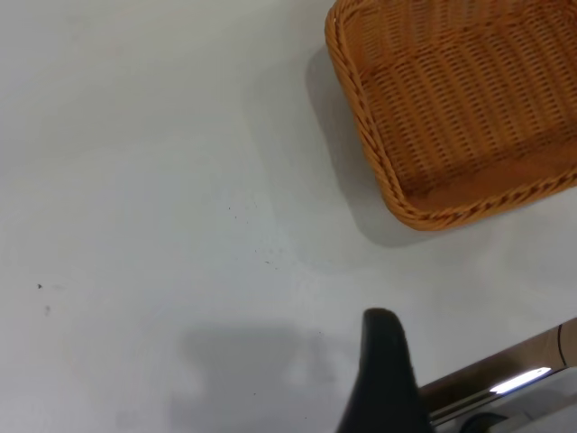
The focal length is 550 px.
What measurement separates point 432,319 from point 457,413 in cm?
61.9

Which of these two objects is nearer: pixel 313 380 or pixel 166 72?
pixel 313 380

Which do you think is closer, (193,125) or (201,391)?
(201,391)

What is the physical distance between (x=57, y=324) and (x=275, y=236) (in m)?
0.195

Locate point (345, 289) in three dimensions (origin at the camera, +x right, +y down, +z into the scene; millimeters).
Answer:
(45, 59, 485)

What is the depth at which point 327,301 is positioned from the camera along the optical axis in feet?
1.580

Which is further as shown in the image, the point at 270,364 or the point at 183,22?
the point at 183,22

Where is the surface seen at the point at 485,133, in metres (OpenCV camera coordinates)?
(0.170, -0.080, 0.495)

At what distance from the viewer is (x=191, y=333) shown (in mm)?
468

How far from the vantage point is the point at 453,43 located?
504 mm

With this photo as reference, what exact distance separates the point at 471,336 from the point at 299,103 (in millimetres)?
260

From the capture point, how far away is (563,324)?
0.494 metres

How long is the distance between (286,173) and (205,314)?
14.4cm

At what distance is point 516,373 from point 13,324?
0.896 metres

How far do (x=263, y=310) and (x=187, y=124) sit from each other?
0.598ft

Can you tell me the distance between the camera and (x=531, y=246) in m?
0.505

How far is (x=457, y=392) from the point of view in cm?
107.4

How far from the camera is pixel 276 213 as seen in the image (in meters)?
0.493

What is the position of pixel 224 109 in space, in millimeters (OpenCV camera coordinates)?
(-64, -104, 509)

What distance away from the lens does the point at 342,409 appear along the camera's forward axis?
0.464 m

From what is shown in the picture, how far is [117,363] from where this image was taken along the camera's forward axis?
0.459 metres
